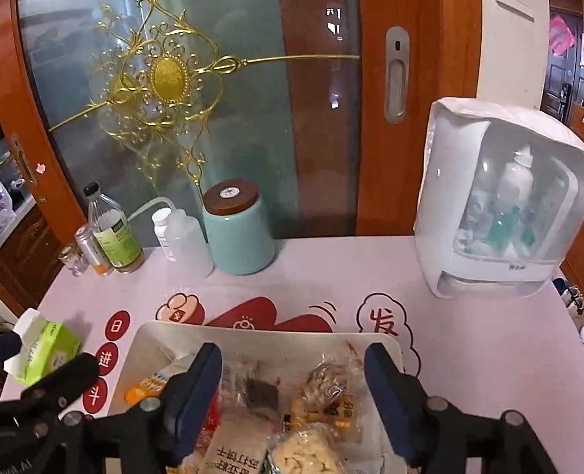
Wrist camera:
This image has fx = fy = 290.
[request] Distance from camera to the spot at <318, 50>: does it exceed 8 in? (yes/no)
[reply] Yes.
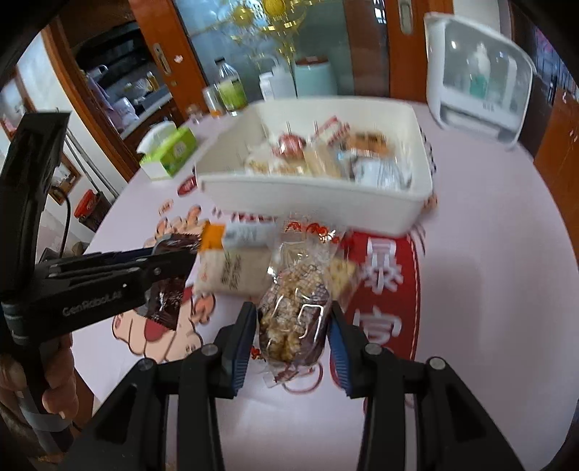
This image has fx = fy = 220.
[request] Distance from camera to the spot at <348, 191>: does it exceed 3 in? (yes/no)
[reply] Yes.
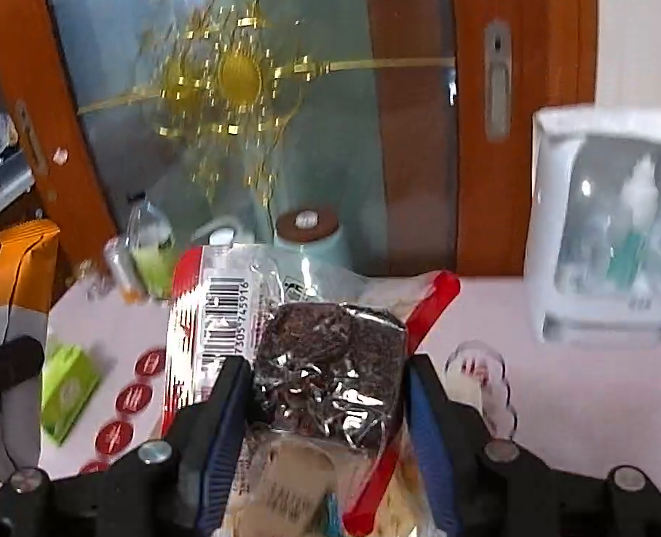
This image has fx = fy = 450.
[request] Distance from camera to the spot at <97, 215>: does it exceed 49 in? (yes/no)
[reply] No.
